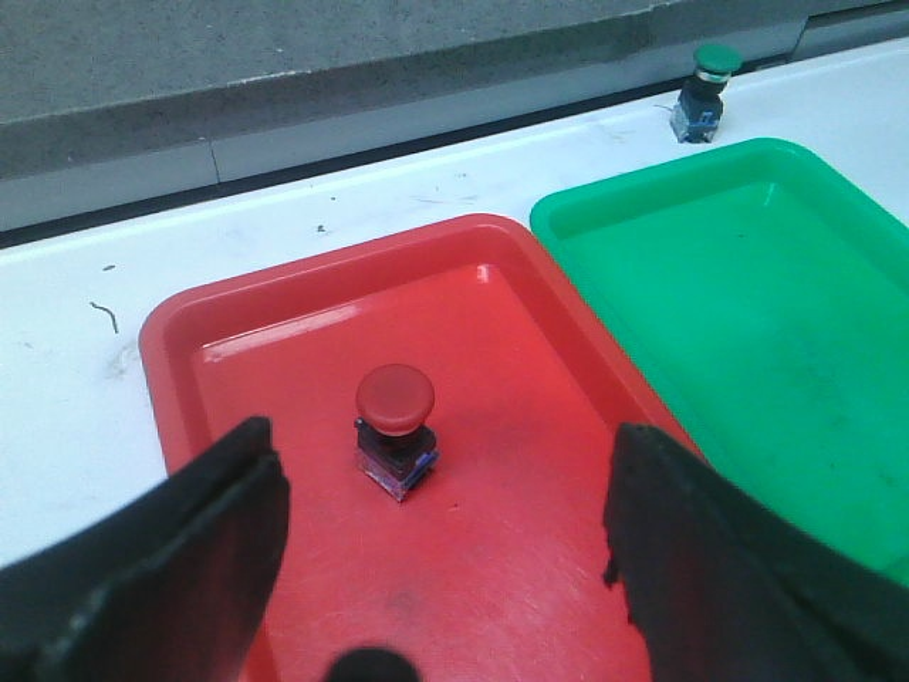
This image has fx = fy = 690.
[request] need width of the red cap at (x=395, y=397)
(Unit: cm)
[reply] 3.6
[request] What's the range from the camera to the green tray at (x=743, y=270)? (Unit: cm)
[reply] 51.6
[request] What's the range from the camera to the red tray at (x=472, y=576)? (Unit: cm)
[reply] 35.7
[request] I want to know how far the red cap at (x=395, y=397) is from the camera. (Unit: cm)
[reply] 33.5
